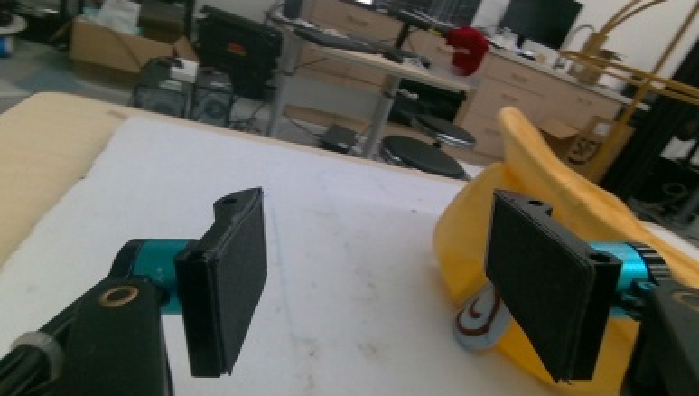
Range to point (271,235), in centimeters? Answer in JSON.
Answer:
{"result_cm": 27.4}
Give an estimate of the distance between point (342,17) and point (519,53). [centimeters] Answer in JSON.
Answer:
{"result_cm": 153.1}
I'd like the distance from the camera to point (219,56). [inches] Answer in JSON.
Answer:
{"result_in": 100.8}
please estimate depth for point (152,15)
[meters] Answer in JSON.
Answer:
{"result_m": 2.454}
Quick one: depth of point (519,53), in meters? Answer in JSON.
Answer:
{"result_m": 3.080}
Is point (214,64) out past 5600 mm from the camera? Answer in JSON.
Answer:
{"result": false}
